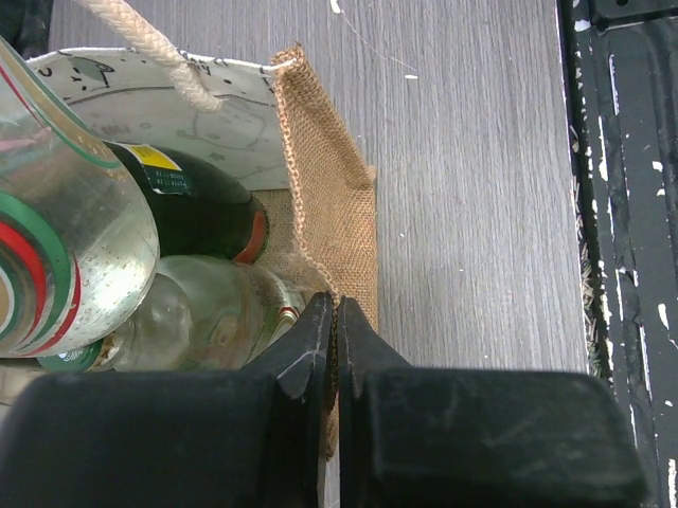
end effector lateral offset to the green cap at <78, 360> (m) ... 0.079 left
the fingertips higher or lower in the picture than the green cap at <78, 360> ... higher
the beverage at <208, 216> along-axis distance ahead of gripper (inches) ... 2.8
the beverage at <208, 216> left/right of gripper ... left
